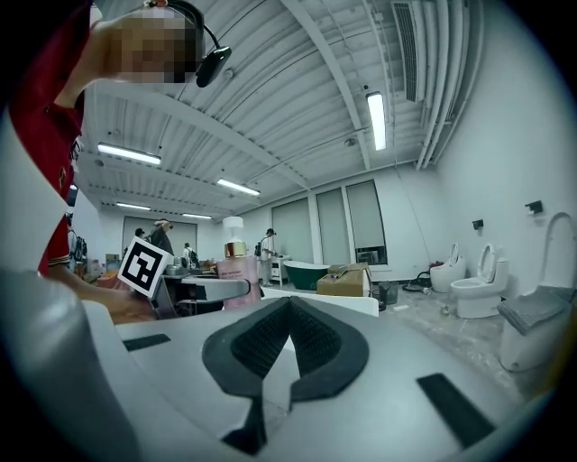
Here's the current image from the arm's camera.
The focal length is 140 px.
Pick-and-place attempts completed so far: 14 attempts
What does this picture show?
A wide-angle view past a gripper's dark jaws shows a large white room with a person in red leaning in at the left, a pink bottle, a box, toilets along the right wall and other people in the background.
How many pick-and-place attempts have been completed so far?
14 attempts have been completed so far.
Where along the depth axis is the spot at 347,141, counting from the camera in m? Use a full sentence.
The picture puts the spot at 347,141 at a depth of 1.82 m.
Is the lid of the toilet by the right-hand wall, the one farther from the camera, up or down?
Up
how far between the point at pixel 237,262 and the spot at 231,154
Report lengths in m. Use a full sentence.
distance from the point at pixel 237,262 to the spot at 231,154 is roughly 2.95 m
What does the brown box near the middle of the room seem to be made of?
It seems to be made of cardboard.
Depth comparison between the spot at 190,235 and the point at pixel 237,262: which is farther? Use a full sentence.
When the spot at 190,235 and the point at pixel 237,262 are compared by camera distance, the farther is the spot at 190,235.
